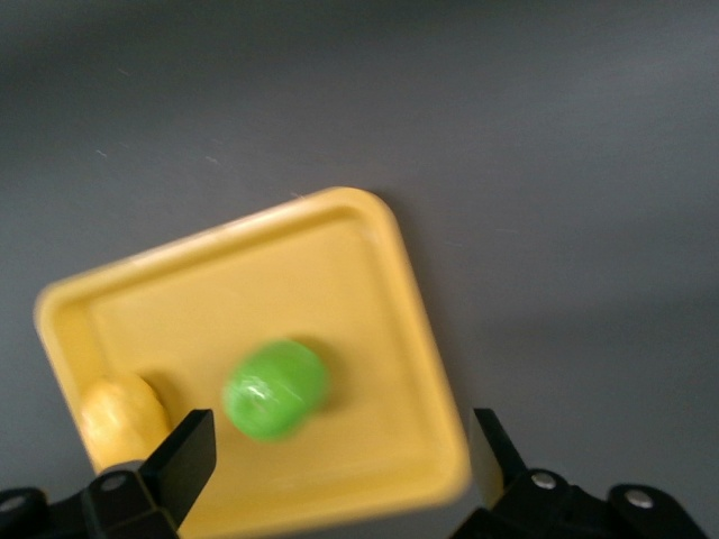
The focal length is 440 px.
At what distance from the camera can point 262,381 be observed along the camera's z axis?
30.7 cm

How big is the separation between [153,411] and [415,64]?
358 millimetres

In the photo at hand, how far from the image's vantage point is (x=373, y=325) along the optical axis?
1.201 ft

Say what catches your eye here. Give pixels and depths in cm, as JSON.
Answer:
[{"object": "potato", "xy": [118, 422], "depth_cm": 34.9}, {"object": "tray", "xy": [382, 253], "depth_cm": 32.9}, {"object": "apple", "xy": [275, 390], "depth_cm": 30.7}]

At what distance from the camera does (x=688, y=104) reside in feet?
1.031

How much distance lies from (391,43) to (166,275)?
0.884 feet

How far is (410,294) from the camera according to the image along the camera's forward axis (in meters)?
0.326

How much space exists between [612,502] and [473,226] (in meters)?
0.267

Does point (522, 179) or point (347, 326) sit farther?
point (347, 326)

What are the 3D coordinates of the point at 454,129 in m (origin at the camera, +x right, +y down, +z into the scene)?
(0.072, -0.110, 0.337)

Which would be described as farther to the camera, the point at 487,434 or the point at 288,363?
the point at 288,363

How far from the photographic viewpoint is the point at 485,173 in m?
0.339

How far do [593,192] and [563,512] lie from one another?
11.59 inches

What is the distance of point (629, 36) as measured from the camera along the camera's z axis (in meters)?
0.312

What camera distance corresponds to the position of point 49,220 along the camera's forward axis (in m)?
0.390

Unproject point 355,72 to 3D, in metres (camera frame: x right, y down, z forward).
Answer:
(-0.005, -0.156, 0.340)

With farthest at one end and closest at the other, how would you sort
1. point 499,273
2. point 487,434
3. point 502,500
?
point 499,273
point 487,434
point 502,500

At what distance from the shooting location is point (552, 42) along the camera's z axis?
1.047 ft
